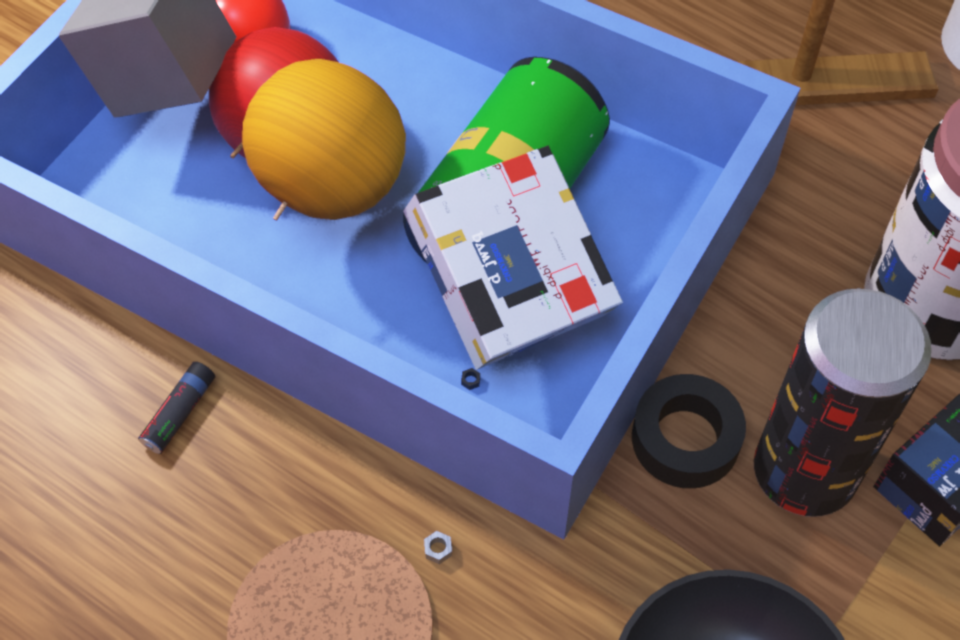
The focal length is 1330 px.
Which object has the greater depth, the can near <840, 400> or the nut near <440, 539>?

The nut

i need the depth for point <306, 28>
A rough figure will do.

831 mm

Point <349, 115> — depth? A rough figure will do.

644 mm

